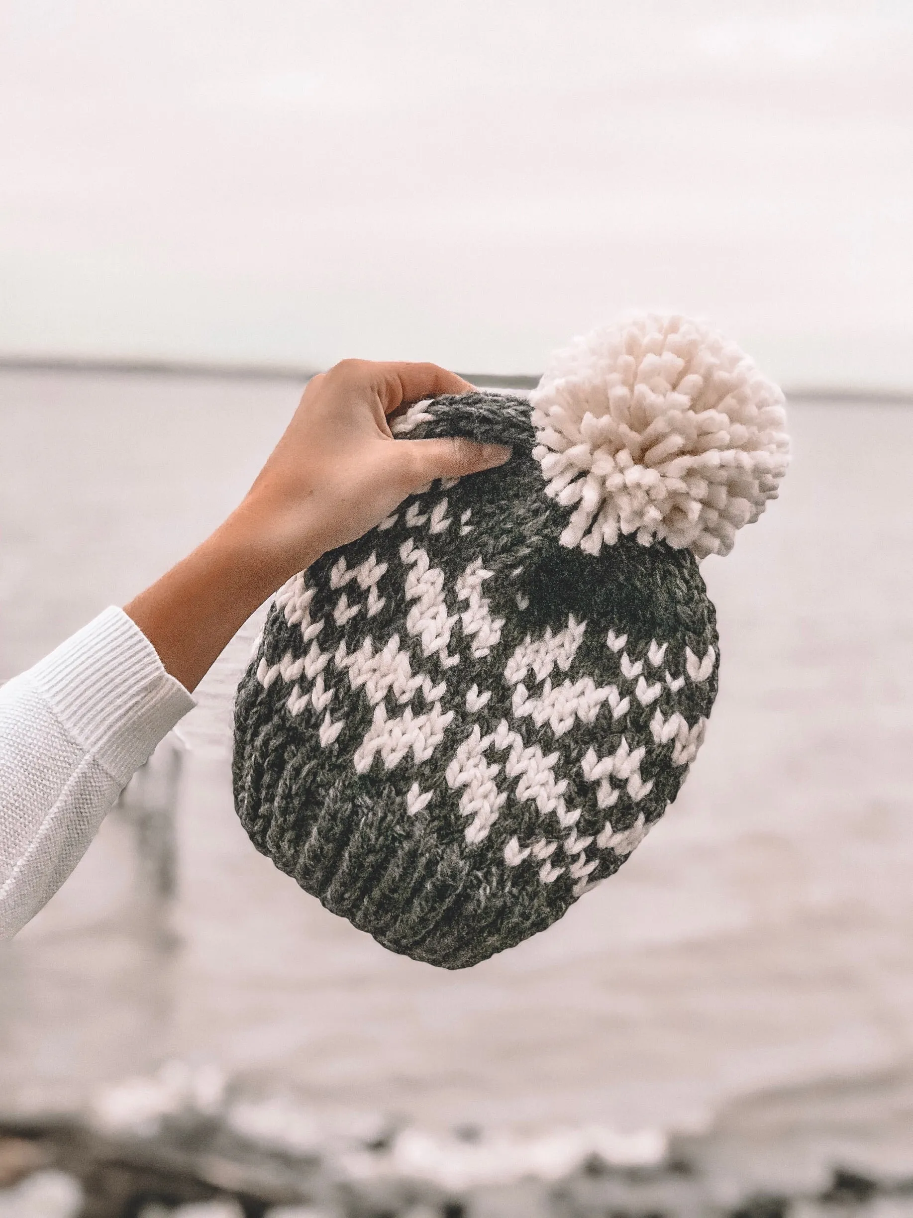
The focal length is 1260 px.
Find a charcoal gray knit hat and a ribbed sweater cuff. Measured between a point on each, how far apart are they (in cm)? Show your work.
Charcoal gray knit hat: at (511, 647), depth ≈ 59.1 cm
Ribbed sweater cuff: at (112, 692), depth ≈ 56.8 cm
Gap in the image plane ≈ 18.2 cm
Depth gap = 59.1 - 56.8 = 2.3 cm
Straight-line distance = √(gap in the image plane² + depth gap²) = √(18.2² + 2.3²) = 18.3 cm
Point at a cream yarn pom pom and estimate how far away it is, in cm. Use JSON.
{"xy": [658, 436], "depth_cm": 56.1}
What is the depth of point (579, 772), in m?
0.586
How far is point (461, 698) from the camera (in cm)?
58.9
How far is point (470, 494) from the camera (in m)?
0.605
